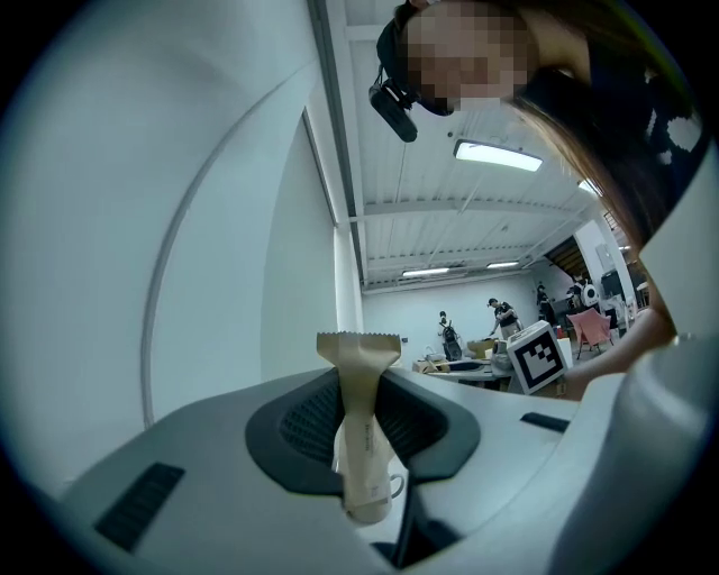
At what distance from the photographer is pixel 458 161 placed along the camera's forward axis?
1.584m

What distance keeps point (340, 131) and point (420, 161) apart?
0.946m

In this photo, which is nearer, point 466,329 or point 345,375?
point 345,375

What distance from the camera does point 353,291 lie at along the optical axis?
1906mm

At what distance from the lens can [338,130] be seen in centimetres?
129.1

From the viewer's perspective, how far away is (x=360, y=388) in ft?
0.314

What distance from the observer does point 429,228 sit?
282.1 cm

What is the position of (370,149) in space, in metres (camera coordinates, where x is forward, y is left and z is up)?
(1.515, -0.110, 1.433)

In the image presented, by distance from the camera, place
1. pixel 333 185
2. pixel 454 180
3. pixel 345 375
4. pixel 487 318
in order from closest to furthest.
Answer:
1. pixel 345 375
2. pixel 333 185
3. pixel 454 180
4. pixel 487 318

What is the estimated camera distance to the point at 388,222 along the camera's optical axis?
8.751 ft

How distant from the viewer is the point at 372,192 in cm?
211.5

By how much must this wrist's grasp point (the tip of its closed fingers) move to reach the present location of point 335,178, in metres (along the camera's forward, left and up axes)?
(1.341, 0.241, 1.075)

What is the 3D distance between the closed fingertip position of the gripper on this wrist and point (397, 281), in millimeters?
4216

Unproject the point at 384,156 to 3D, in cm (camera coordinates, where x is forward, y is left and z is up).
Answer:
(159.9, -27.5, 141.9)

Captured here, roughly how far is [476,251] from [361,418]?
4545 millimetres

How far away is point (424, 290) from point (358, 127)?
3.766m

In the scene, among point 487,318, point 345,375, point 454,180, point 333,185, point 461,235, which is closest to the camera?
point 345,375

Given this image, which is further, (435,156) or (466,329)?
(466,329)

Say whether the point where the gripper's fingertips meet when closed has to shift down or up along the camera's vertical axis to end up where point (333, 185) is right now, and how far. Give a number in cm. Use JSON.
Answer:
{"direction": "up", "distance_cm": 103.7}

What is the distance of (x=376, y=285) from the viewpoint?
4247 mm

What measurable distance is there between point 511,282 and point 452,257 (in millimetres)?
2413

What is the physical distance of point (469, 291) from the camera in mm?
4077

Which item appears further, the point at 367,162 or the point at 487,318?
the point at 487,318

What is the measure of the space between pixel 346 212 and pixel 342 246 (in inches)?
16.27

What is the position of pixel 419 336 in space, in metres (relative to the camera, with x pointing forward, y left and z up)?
(3.923, -1.462, -1.259)

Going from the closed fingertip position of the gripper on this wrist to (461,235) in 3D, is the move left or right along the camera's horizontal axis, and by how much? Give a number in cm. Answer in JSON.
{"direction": "right", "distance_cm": 201.4}

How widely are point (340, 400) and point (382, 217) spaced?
2507 mm
